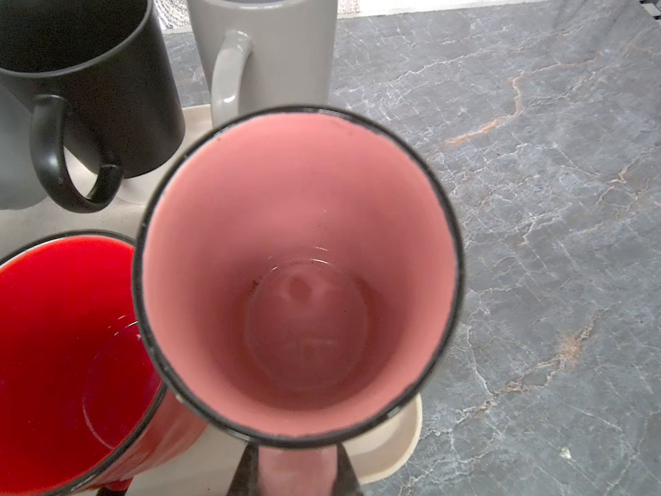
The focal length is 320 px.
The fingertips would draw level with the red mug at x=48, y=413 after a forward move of 3.8 cm.
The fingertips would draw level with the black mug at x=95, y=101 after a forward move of 11.3 cm.
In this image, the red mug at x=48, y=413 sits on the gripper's left.
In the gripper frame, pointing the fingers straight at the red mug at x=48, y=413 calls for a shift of 11.0 cm to the left and 2.6 cm down.
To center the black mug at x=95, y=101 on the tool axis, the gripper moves 9.7 cm to the left and 9.1 cm up.
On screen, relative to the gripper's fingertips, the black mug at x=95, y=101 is higher.
